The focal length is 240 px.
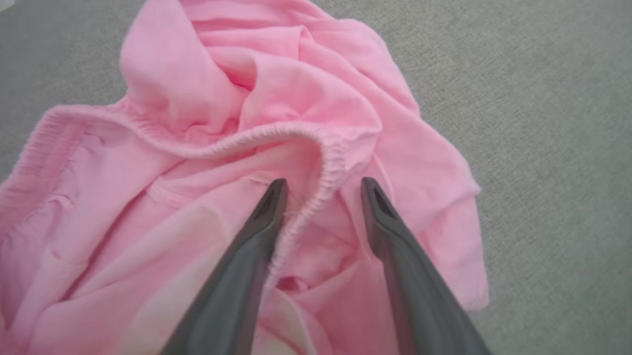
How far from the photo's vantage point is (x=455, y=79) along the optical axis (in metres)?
0.15

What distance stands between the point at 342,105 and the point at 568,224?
0.15 m

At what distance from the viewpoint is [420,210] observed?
0.350ft

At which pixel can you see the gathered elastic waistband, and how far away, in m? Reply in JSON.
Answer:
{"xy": [277, 136], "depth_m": 0.108}

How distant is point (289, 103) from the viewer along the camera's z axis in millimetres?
117

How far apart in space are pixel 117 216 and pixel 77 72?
9.3 cm

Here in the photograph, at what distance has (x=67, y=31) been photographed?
144 millimetres

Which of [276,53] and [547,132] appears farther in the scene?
[547,132]

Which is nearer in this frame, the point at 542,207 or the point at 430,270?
the point at 430,270

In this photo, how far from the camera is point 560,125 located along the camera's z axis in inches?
5.85

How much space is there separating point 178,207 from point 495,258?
17.0 cm

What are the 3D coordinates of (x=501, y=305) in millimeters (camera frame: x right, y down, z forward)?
(101, 75, 124)

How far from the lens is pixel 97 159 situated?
0.403 ft

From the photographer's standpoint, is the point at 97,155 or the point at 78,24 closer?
the point at 97,155

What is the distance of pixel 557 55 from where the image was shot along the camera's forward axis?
0.527ft

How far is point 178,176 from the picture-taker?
0.12 metres

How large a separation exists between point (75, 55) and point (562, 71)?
0.32 meters

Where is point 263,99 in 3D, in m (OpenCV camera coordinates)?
(-0.025, -0.033, 0.116)
